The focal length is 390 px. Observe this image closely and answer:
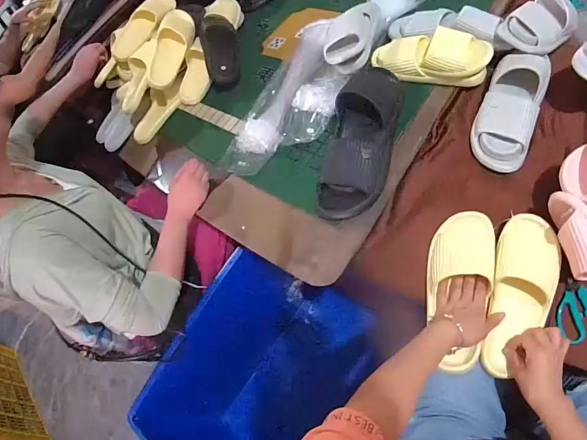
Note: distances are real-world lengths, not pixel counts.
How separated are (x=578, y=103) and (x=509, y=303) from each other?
0.44m

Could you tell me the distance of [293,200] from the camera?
705mm

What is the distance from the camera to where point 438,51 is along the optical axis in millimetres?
666

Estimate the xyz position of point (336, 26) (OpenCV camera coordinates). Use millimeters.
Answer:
(77, -423, 766)

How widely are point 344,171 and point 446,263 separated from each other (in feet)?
0.77

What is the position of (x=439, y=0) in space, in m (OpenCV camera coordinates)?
(0.352, -0.575, 0.828)

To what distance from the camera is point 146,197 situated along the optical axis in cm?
99.1

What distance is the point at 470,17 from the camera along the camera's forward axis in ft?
2.15

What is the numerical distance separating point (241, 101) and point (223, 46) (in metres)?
0.18

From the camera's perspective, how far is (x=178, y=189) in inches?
30.14

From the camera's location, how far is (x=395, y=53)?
0.74 meters

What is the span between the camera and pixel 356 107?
2.133 ft

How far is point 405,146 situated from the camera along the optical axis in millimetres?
679

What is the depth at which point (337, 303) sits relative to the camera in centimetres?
105.9

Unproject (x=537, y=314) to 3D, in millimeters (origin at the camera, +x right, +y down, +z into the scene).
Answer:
(351, 148, 474)

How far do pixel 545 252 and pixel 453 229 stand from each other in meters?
0.15
